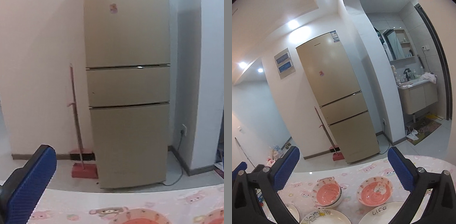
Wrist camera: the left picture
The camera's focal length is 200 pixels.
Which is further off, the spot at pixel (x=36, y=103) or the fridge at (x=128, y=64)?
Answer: the spot at pixel (x=36, y=103)
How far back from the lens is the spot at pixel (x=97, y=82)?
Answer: 1187 millimetres
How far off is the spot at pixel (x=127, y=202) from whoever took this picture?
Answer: 477 millimetres
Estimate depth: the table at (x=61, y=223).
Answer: 413 millimetres
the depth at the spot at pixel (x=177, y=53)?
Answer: 1629 millimetres
